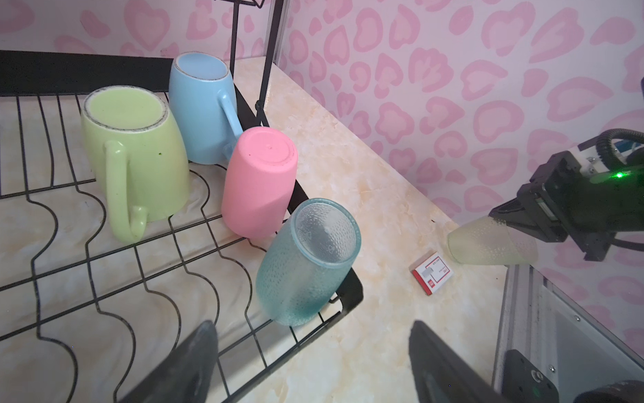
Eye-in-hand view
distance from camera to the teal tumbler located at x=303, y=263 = 166 mm.
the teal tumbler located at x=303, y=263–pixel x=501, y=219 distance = 314 mm.
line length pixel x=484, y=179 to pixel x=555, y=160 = 221 mm.
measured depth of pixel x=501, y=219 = 335 mm.
